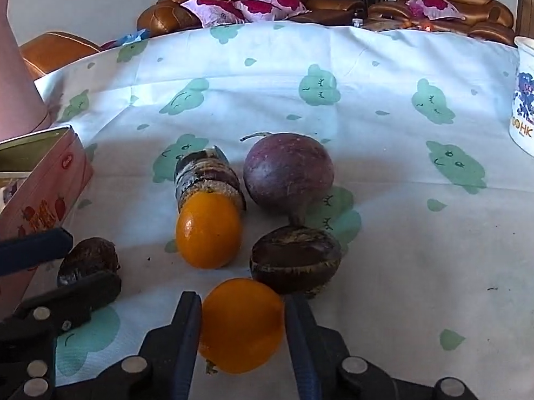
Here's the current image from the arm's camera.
Prompt: In this photo, with respect to the purple round fruit at (286, 169), does the cloth at (511, 274) appear left or right?
(1) left
(2) right
Response: 2

Prompt: Is the purple round fruit at (286, 169) too wide for the jaws at an opening of 0.069 metres?
(1) No
(2) Yes
Response: 1

Prompt: Which way in the image, up or down, should the robot move the cloth at (511, 274) to put it at the purple round fruit at (286, 169)?
(1) down
(2) up
Response: 2

